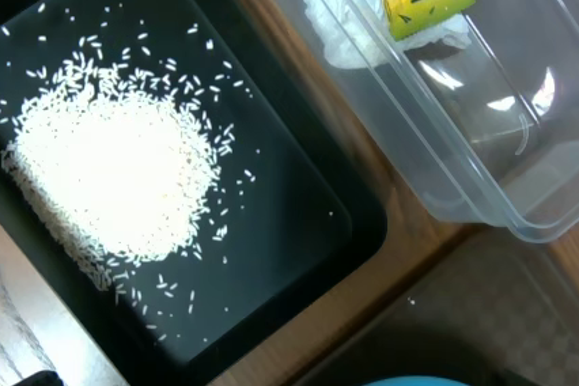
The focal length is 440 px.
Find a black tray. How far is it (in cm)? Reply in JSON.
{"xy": [309, 227], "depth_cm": 30.8}
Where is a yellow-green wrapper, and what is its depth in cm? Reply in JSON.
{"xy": [420, 14], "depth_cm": 27.5}
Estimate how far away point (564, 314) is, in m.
0.335
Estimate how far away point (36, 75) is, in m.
0.284
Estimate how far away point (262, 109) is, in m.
0.304
